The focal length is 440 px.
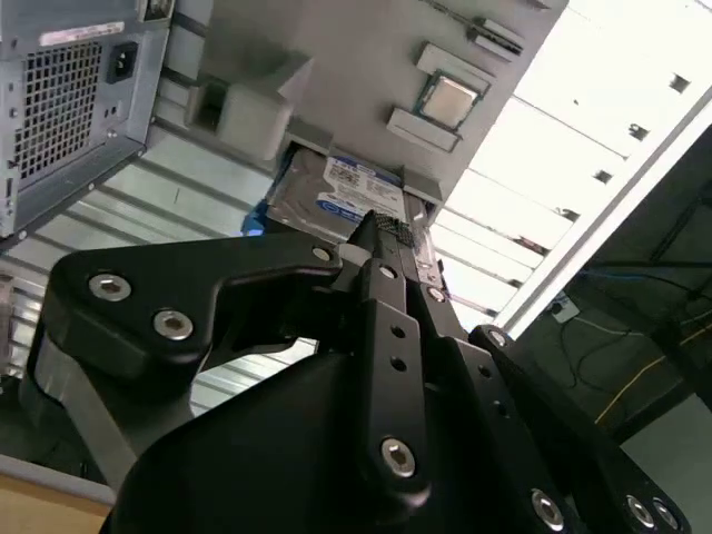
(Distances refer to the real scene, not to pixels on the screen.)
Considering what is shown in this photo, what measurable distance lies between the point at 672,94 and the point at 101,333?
407 millimetres

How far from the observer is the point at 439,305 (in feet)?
0.398

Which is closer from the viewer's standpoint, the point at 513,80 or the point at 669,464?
the point at 513,80

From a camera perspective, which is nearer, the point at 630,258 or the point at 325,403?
the point at 325,403

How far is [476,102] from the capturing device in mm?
323

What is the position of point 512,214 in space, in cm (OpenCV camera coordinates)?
(13.9, -4.5, 38.7)

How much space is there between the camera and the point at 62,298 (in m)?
0.067

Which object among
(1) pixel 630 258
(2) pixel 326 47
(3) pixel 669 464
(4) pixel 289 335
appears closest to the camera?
(4) pixel 289 335

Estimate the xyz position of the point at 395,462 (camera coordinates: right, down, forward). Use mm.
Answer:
(6, 29, 65)

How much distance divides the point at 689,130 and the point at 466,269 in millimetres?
206

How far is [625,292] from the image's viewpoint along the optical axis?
1.418 meters

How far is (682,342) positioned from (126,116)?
175.9 centimetres

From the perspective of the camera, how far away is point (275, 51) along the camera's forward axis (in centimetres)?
31.6

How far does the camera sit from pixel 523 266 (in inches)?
16.38

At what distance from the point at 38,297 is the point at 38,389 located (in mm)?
464

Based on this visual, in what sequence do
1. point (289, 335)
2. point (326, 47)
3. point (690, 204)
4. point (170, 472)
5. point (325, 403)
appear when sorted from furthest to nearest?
point (690, 204) → point (326, 47) → point (289, 335) → point (325, 403) → point (170, 472)

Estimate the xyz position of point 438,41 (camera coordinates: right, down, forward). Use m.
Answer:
(0.060, -0.157, 0.308)

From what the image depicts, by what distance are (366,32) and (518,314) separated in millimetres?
299

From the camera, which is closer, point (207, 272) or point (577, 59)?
point (207, 272)

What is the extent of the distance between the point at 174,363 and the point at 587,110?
36.7 cm

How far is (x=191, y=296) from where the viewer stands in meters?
0.079

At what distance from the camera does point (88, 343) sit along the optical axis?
67 millimetres

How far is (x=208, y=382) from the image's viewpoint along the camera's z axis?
51.8 cm
